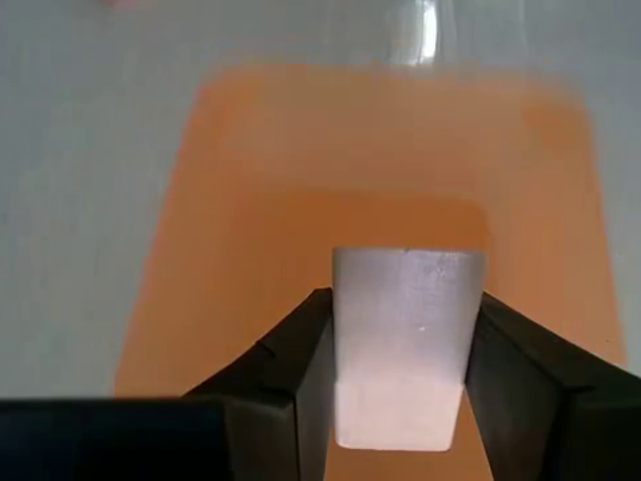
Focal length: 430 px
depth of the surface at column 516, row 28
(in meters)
0.239

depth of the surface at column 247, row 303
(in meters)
0.182

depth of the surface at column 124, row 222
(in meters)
0.202

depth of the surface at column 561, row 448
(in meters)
0.058

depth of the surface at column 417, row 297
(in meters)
0.087

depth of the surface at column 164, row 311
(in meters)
0.183

